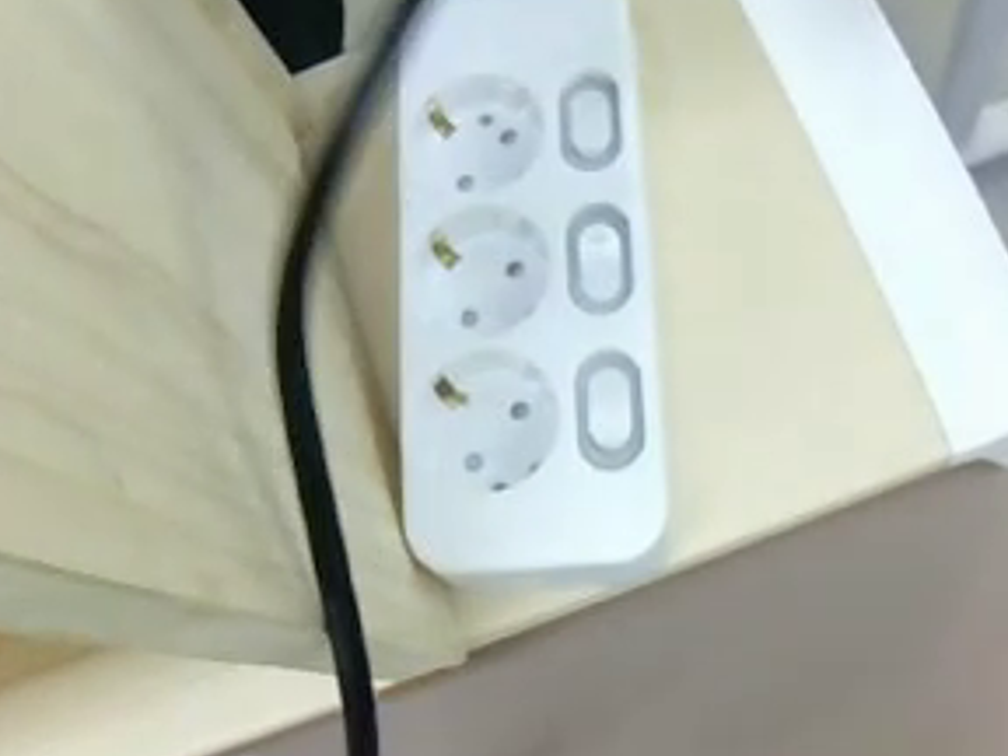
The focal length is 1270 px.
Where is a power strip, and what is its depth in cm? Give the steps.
Position in the image: (530, 316)
Opposite edges: (405, 281), (654, 275)
Apparent size = sqrt((654 - 405)^2 + (281 - 275)^2) = 249 px
True size: about 7.1 cm
Depth = focal length * true size / apparent size = 1270 * 7.1 / 249 = 36.2 cm
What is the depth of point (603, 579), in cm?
35.0
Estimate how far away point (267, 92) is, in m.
0.357
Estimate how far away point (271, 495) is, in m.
0.232
